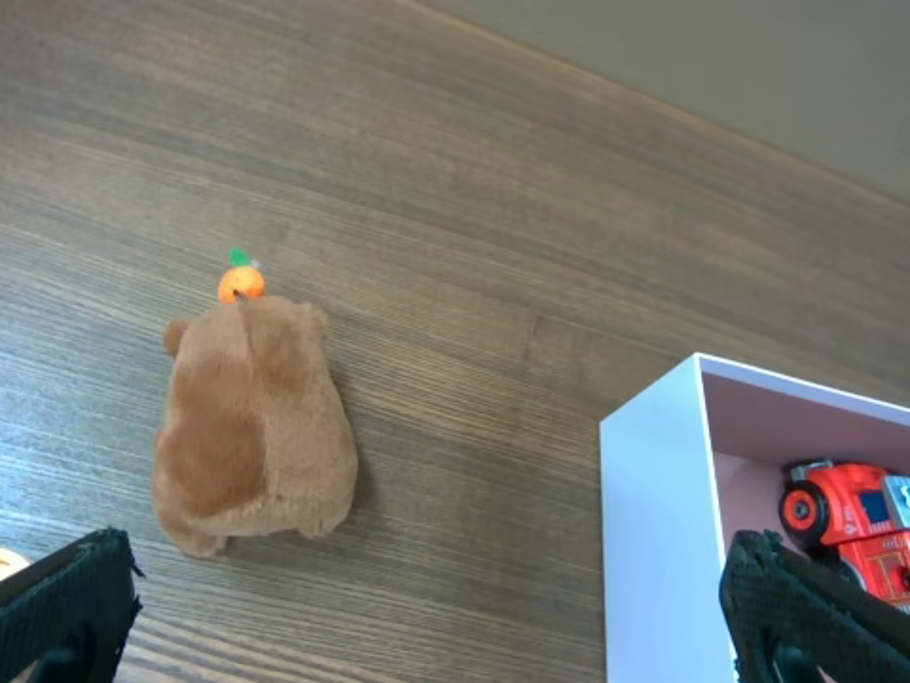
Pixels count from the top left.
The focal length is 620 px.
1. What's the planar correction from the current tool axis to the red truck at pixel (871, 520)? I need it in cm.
In the tool frame, pointing the fingers straight at the red truck at pixel (871, 520) calls for a shift of 23.1 cm to the right and 15.2 cm down.
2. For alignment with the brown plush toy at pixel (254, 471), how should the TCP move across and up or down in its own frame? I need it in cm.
Go 6.3 cm to the left and 6.6 cm down.
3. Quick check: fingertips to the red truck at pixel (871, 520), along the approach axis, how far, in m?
Roughly 0.176 m.
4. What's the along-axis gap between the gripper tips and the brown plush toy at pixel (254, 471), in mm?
The brown plush toy at pixel (254, 471): 107 mm.
